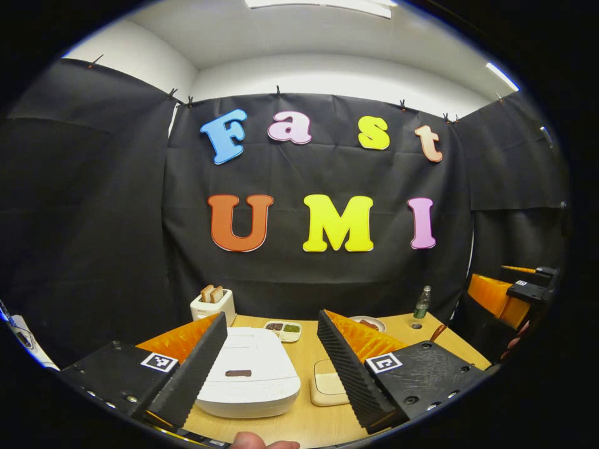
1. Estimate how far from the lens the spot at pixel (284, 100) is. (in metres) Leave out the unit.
0.917
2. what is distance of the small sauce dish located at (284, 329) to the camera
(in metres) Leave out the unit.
0.684
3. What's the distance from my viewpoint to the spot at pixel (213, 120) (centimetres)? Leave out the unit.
89.3
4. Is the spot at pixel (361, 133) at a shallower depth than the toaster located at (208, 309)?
Nope
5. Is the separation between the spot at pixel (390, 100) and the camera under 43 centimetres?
Nope
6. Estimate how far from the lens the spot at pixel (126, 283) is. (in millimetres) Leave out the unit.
575
